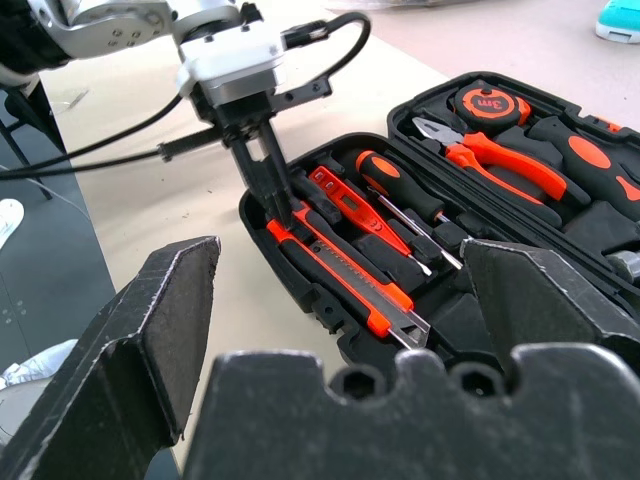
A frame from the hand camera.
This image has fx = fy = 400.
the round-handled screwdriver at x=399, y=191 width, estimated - 2.2 cm
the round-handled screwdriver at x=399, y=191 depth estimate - 29.7 cm
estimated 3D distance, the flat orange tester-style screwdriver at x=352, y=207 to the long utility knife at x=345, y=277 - 6.2 cm
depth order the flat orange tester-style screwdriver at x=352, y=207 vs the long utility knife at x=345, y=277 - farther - the flat orange tester-style screwdriver
